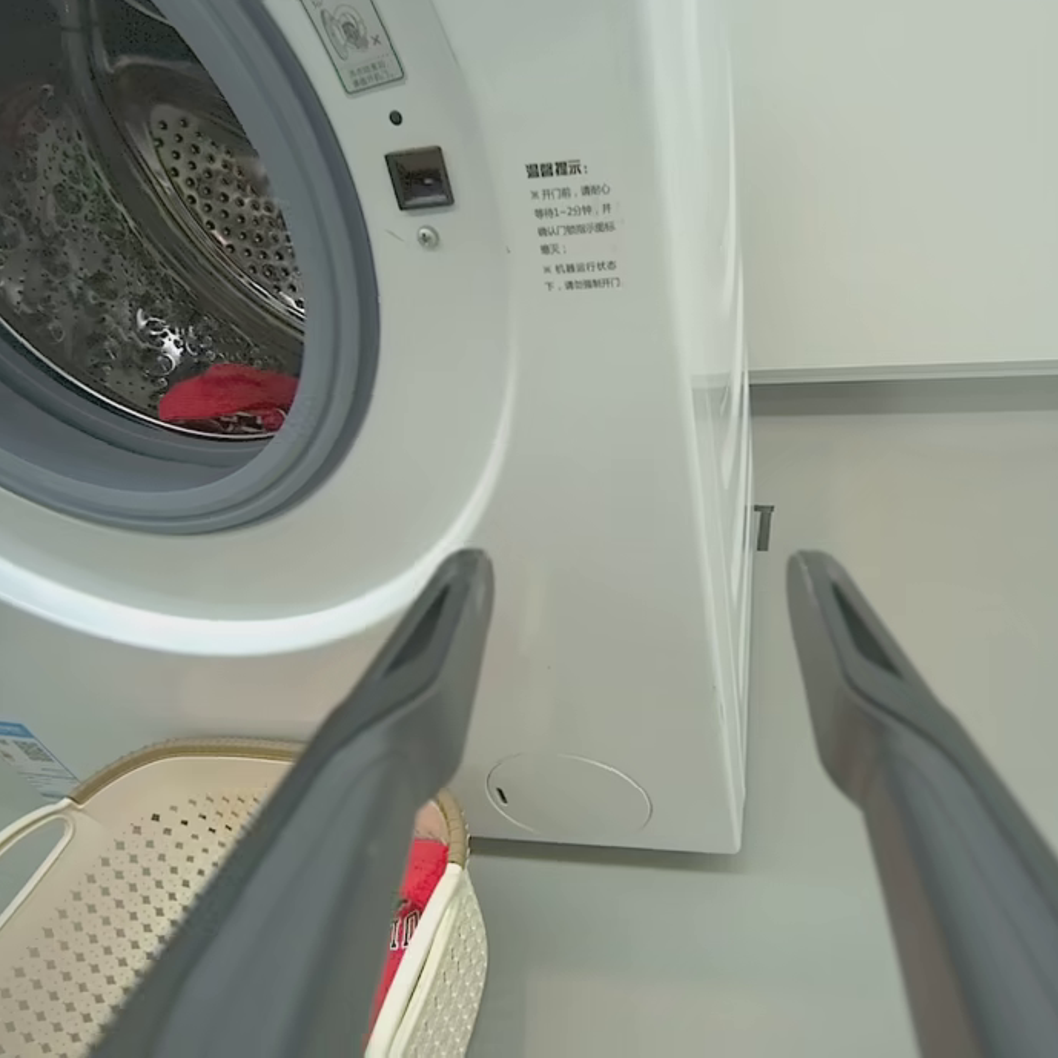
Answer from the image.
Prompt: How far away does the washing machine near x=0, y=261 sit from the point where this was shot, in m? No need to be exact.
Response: ~0.46 meters

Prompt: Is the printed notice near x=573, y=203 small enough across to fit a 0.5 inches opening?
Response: No

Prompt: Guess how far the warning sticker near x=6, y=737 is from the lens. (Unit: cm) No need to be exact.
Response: ~54 centimeters

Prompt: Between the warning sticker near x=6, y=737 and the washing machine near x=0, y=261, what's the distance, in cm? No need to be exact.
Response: ~33 centimeters

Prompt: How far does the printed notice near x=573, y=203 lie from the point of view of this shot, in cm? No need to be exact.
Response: ~25 centimeters

